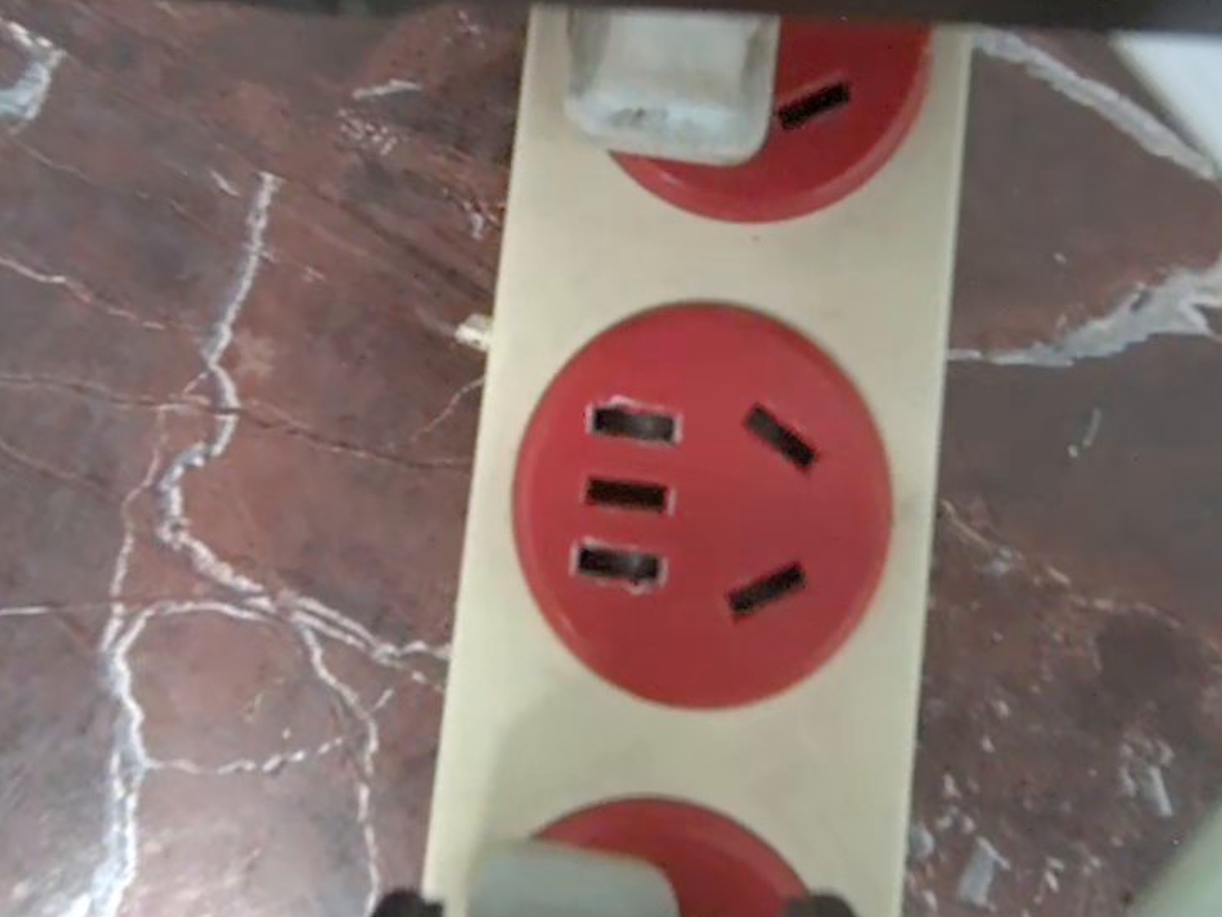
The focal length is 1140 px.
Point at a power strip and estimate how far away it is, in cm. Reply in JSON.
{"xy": [558, 744], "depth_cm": 11.3}
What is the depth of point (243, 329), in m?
0.144
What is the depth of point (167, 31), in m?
0.148
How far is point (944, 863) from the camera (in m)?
0.138
